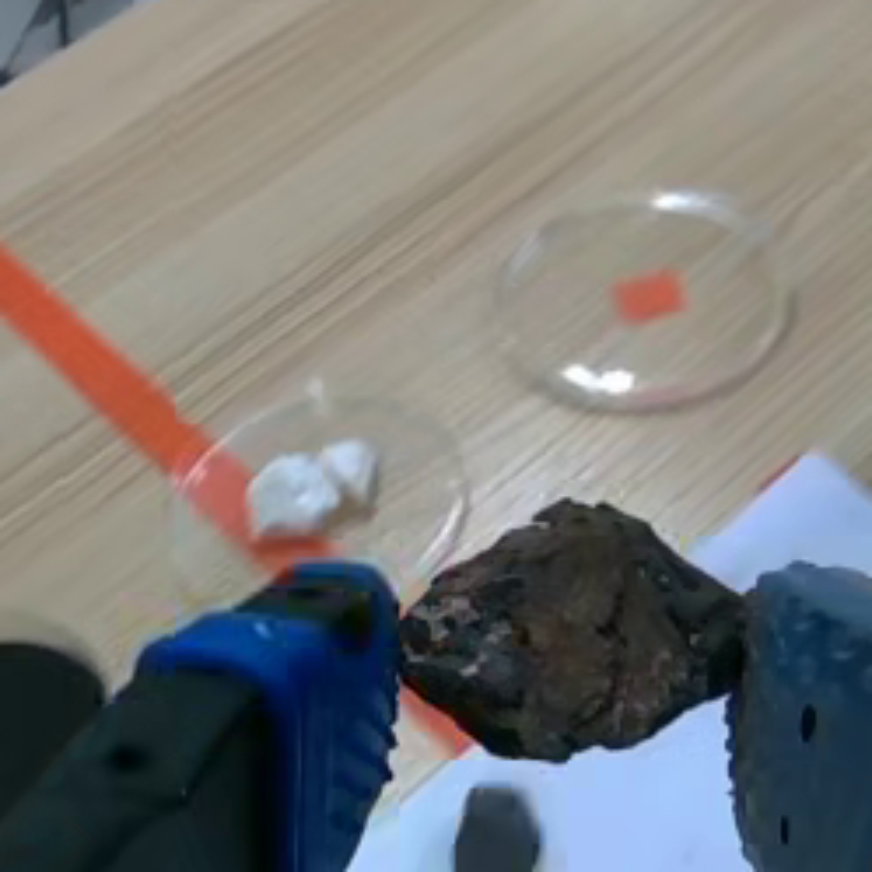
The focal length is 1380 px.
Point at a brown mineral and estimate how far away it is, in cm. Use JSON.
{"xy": [569, 632], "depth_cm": 13.8}
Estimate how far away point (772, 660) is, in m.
0.132
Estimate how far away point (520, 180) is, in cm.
48.3
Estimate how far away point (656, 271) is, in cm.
44.5
